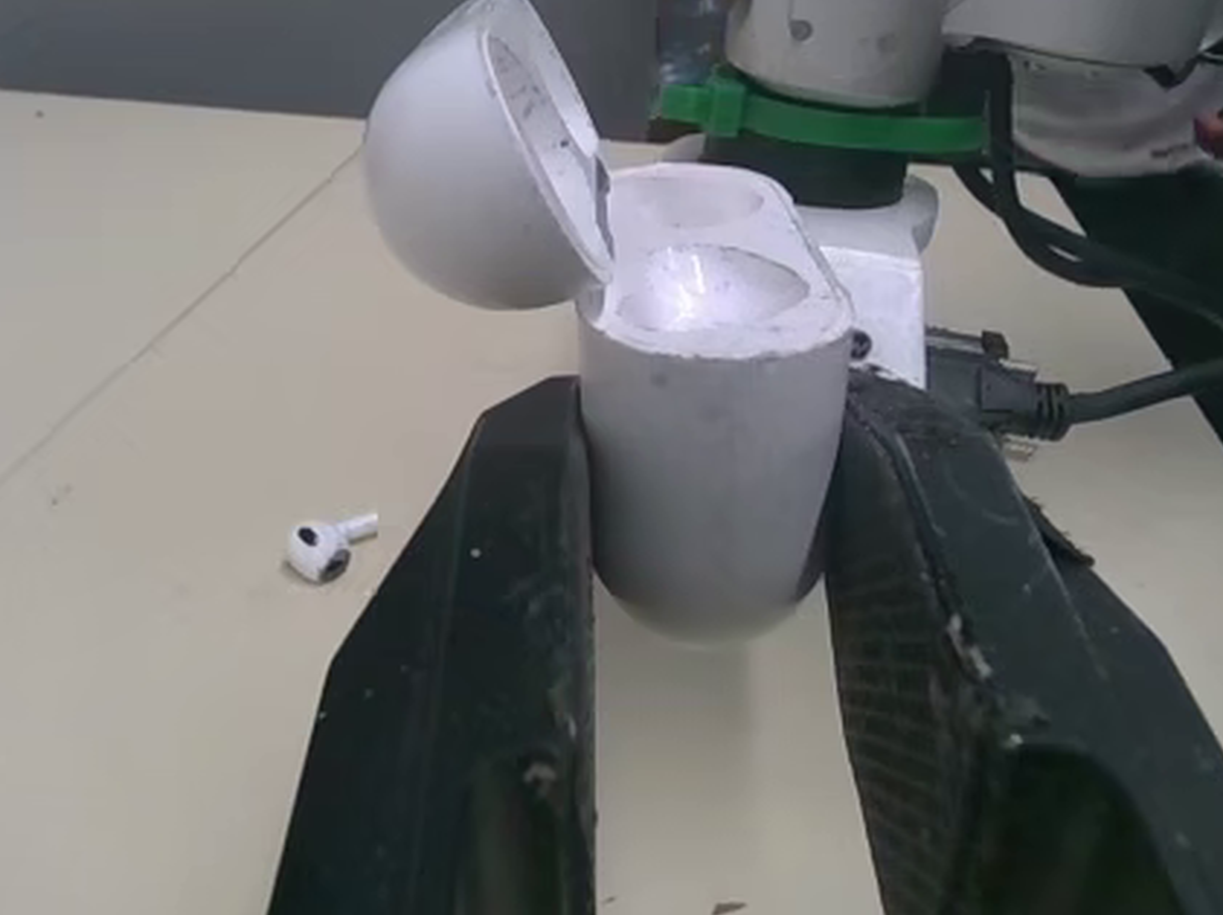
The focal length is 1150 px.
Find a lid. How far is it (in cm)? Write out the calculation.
Location: (483, 155)
Edge pixels: (422, 44), (552, 304)
Apparent span = √((552 − 422)² + (304 − 44)²) = 291 px
True span ≈ 2.2 cm
Depth = focal length × true span / apparent span = 1150 × 2.2 / 291 = 8.7 cm
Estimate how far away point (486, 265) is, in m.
0.090
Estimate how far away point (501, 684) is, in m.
0.062
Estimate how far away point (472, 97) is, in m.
0.086
